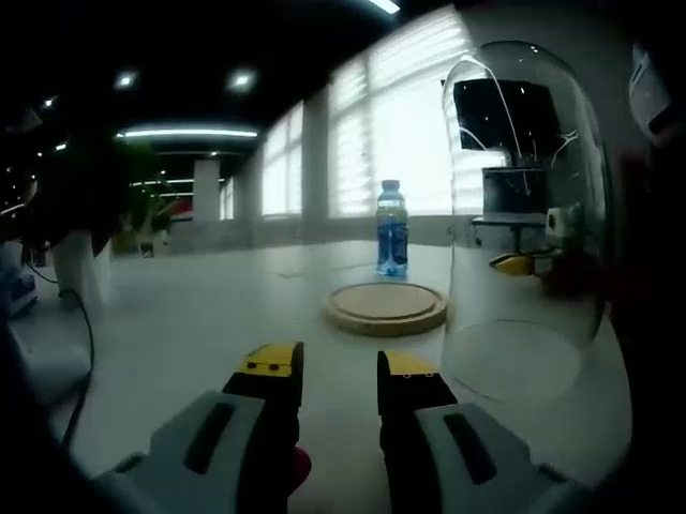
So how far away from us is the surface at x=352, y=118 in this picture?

That's 207.2 cm.

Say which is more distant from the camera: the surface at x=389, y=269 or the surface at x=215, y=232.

The farther one is the surface at x=215, y=232.

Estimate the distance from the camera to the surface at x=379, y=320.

Estimated at 24.5 cm.

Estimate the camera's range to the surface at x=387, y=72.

I'd say 160.2 cm.

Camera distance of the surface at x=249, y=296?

The camera is 40.2 cm from the surface at x=249, y=296.

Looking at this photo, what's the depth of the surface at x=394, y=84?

About 157.4 cm.

